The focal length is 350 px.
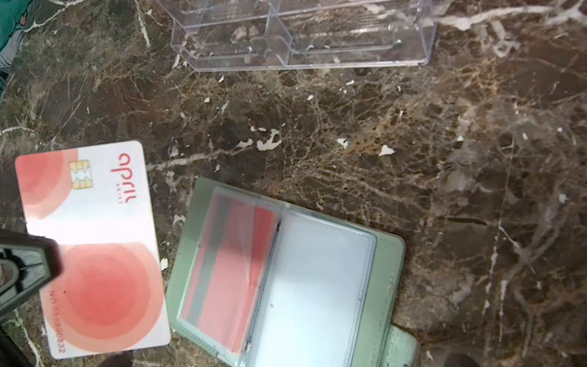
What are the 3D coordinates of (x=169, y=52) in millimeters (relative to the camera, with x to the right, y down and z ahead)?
(-121, -119, 334)

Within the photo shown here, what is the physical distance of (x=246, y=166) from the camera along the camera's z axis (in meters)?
0.256

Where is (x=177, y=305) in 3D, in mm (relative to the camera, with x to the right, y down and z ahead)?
(-84, 82, 254)

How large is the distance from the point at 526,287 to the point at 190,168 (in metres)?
0.233

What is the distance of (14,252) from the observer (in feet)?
0.476

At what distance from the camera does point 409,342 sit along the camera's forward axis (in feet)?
0.583

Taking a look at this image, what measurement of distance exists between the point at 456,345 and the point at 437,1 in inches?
6.87

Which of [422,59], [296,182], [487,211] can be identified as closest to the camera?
[487,211]

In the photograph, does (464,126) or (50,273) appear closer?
(50,273)

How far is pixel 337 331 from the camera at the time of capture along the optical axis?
0.622 feet

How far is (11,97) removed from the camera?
20.52 inches

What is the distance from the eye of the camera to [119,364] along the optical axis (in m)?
0.087

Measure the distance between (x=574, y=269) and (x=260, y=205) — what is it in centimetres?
16.2

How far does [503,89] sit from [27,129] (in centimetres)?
55.4

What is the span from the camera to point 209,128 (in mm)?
285

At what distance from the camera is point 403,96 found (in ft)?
0.674

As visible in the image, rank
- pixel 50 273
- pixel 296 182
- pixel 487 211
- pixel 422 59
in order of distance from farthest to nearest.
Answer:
pixel 296 182 → pixel 422 59 → pixel 487 211 → pixel 50 273

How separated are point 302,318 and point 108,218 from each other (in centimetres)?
11.3

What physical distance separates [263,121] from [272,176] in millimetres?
41

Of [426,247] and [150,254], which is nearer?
[150,254]

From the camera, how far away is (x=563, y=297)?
0.154 metres

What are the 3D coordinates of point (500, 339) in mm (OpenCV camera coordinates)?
(92, 65, 162)

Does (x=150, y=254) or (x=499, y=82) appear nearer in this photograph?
(x=150, y=254)
